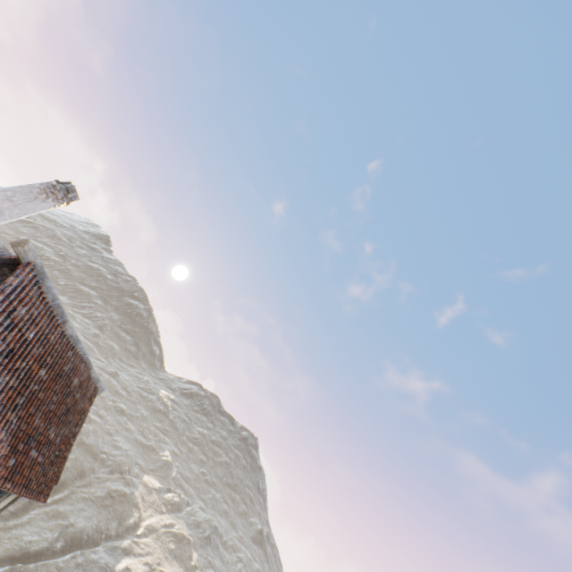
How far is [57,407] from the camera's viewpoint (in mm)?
8977

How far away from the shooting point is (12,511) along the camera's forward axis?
2466cm

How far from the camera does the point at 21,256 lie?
6.30 metres

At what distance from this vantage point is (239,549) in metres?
56.5

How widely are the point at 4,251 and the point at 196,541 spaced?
52.7 metres

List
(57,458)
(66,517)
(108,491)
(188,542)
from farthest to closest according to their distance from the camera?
(188,542), (108,491), (66,517), (57,458)

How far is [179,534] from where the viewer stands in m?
40.7

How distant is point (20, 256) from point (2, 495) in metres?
6.99

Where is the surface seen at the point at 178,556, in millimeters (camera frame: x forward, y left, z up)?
(37688, 14192, -35626)

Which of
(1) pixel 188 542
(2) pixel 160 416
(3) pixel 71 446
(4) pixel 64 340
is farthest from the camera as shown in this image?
(2) pixel 160 416

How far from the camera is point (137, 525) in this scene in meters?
36.2

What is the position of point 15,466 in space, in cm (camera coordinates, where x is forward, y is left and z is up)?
(739, 699, -468)

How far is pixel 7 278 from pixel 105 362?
78.1 metres

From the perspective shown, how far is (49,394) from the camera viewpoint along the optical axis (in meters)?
8.43

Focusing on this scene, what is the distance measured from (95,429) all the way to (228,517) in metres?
41.2

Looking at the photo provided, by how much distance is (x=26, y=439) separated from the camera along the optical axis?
7.66 meters

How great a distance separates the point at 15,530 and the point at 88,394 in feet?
82.1

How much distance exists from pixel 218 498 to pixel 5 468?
76606mm

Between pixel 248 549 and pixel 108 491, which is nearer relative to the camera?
pixel 108 491

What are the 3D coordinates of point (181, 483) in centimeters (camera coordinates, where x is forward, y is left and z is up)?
(5528, 2013, -3826)

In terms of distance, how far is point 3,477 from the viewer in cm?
701

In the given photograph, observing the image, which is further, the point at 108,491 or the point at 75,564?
the point at 108,491

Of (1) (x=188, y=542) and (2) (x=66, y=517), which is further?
(1) (x=188, y=542)
